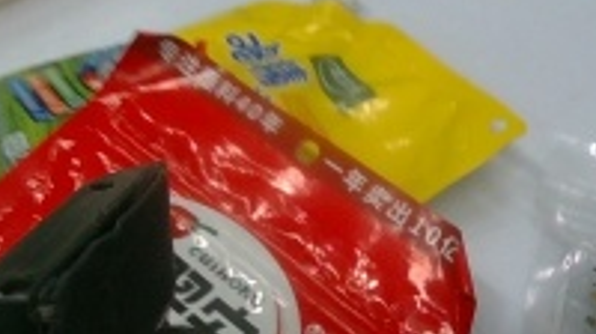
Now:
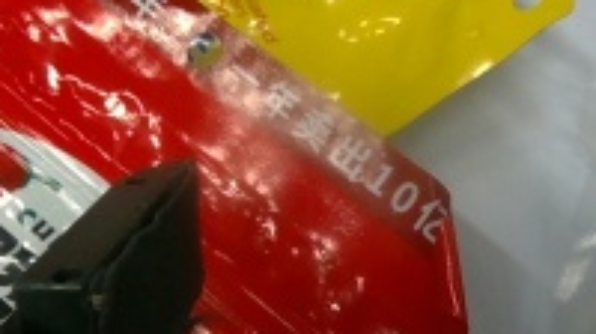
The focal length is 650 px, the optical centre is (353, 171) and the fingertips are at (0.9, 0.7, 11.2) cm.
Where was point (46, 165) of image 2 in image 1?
[206, 219]
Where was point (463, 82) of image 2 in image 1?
[460, 176]
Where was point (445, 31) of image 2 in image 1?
[446, 145]
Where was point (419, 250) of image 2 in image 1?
[444, 266]
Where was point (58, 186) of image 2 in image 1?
[214, 232]
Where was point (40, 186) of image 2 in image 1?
[203, 232]
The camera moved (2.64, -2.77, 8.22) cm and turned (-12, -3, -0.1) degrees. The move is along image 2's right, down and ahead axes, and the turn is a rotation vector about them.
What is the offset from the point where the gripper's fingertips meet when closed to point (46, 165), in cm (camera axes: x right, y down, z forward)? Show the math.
Same point in image 1: (206, 219)
Lens distortion: small
Corrected for the turn = (206, 219) rotated by (12, 3, 0.1) degrees = (241, 82)
Disparity in x = 241 - 46 = 195 px
Pixels from centre = 241 - 353 = -112 px
Depth = (focal length * move right - pixels from centre * move ahead) / disparity = (650 * 2.64 - (-112) * 8.22) / 195 = (1716 - (-920.64)) / 195 = 2636.64 / 195 = 13.5 cm
Right of the camera = (x - centre x) * depth / focal length = (46 - 353) * 13.5 / 650 = -6.4 cm
Down from the camera = (y - centre y) * depth / focal length = (165 - 171) * 13.5 / 650 = -0.1 cm
Offset = (right, down, depth) - fingertips = (-6.4, -0.1, 13.5) - (0.9, 0.7, 11.2) = (-7.3, -0.8, 2.3) cm
If I closed now, would that point be between the fingertips? no
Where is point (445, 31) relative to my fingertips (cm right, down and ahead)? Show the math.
Same point in image 1: (446, 145)
Lens distortion: small
Corrected for the turn = (446, 145) rotated by (12, 3, 0.1) degrees = (485, 5)
Disparity in x = 485 - 445 = 40 px
Pixels from centre = 485 - 353 = 132 px
Depth = (focal length * move right - pixels from centre * move ahead) / disparity = (650 * 2.64 - 132 * 8.22) / 40 = (1716 - 1085.04) / 40 = 630.96 / 40 = 15.8 cm
Right of the camera = (x - centre x) * depth / focal length = (445 - 353) * 15.8 / 650 = 2.2 cm
Down from the camera = (y - centre y) * depth / focal length = (31 - 171) * 15.8 / 650 = -3.4 cm
Offset = (right, down, depth) - fingertips = (2.2, -3.4, 15.8) - (0.9, 0.7, 11.2) = (1.3, -4.1, 4.6) cm
If I closed now, would that point be between the fingertips? no
